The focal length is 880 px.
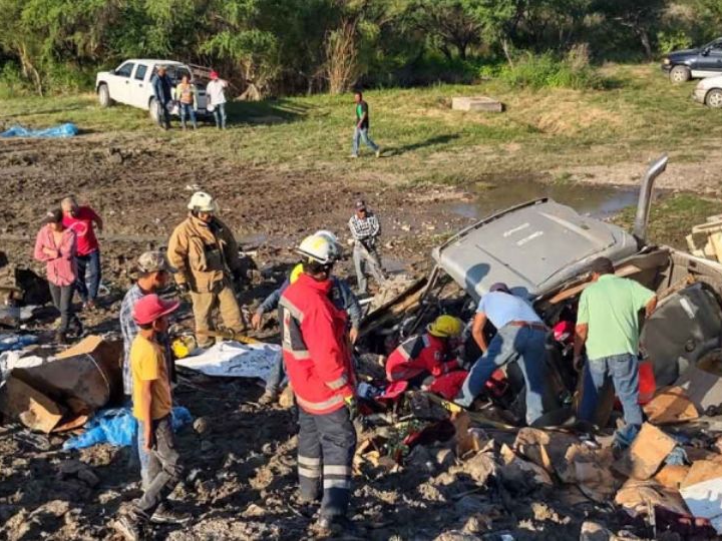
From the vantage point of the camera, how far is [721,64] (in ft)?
82.9

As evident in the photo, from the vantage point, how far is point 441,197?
14.9 m

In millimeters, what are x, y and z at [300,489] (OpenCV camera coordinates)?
(-360, 1300, 5194)

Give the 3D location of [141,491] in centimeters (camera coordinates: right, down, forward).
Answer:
(-133, 134, 533)

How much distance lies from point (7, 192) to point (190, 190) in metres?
3.02

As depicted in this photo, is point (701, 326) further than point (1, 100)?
No

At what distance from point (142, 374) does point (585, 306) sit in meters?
3.21

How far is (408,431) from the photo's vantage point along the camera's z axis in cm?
602

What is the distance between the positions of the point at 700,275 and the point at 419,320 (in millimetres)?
2380

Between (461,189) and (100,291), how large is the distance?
7.38 meters

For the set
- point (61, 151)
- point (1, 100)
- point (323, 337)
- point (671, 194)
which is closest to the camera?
point (323, 337)

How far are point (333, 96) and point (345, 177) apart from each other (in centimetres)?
955

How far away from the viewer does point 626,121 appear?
21019 millimetres

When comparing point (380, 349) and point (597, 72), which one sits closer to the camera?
point (380, 349)

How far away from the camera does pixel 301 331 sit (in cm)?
479

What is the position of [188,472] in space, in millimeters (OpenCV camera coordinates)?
(-1068, 1248, 5414)

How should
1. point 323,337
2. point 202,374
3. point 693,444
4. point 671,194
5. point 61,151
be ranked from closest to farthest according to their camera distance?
point 323,337, point 693,444, point 202,374, point 671,194, point 61,151

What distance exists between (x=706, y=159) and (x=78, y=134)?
528 inches

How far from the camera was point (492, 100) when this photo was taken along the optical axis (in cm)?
2312

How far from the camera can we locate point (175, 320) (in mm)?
9248

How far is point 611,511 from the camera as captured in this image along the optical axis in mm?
5209

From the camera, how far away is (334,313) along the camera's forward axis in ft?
15.7
